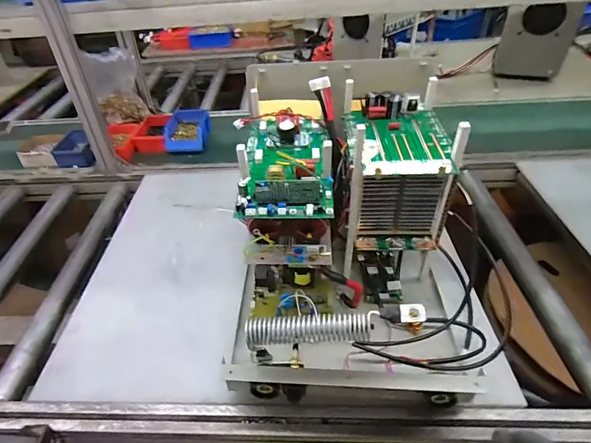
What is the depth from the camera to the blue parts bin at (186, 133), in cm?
111.8
